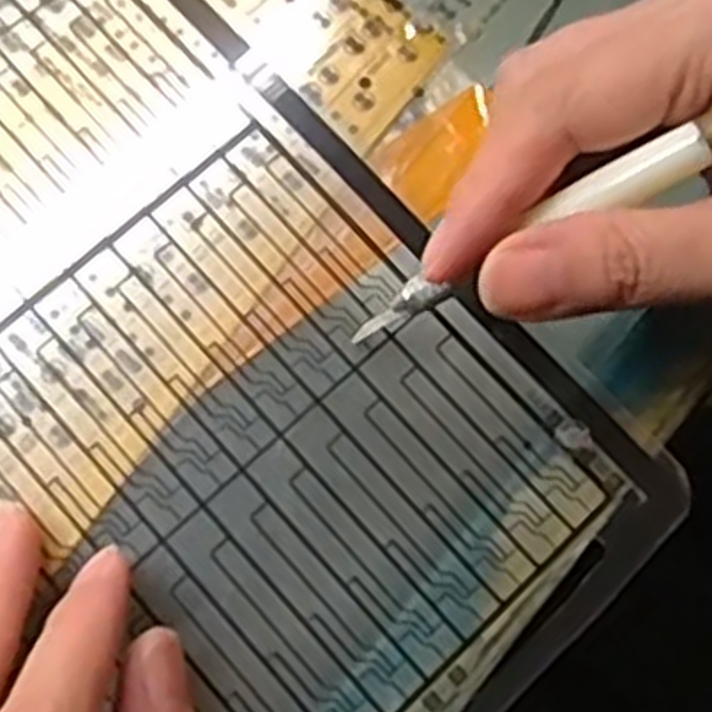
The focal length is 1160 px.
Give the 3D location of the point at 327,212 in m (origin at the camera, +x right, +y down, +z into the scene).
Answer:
(-0.007, -0.034, 0.275)

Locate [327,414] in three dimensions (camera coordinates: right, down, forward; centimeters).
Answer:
(-0.6, 1.3, 26.5)

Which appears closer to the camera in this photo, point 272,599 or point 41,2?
point 272,599

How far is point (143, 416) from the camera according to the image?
0.266m

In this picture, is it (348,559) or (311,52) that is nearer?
(348,559)

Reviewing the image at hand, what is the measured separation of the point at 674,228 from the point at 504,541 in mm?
80

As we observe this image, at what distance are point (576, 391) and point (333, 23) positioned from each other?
0.110 metres

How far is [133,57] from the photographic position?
286mm

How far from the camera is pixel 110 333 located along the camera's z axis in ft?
0.884

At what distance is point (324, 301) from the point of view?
271mm

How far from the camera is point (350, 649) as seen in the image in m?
0.255

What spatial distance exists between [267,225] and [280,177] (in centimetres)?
1.2

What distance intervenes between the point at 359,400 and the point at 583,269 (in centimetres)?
6.6

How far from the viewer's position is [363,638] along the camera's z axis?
256 millimetres

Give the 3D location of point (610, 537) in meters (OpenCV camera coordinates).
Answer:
(0.057, 0.040, 0.259)

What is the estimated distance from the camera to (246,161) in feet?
0.913

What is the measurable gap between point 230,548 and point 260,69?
0.114m

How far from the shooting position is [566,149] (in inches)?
8.92

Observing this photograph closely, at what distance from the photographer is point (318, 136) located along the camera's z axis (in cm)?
27.9

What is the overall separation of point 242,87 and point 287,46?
0.051ft
